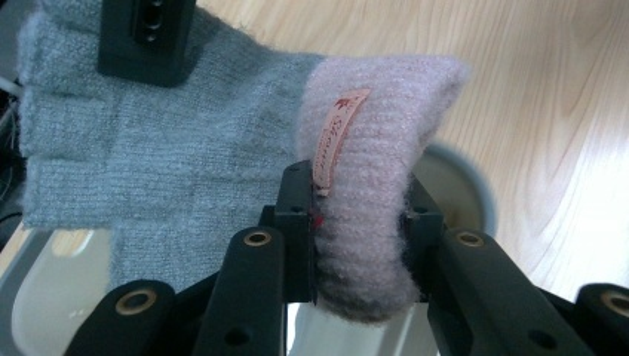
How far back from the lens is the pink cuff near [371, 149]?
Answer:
~8.8 centimetres
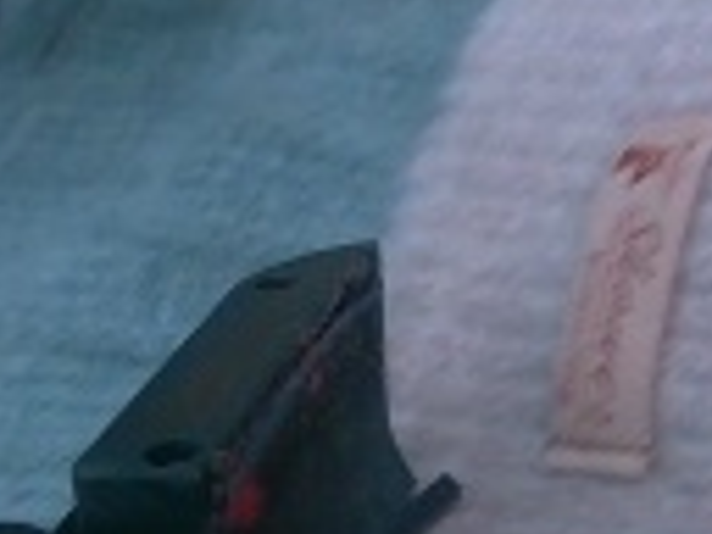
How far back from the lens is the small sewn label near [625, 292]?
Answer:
~10.2 centimetres
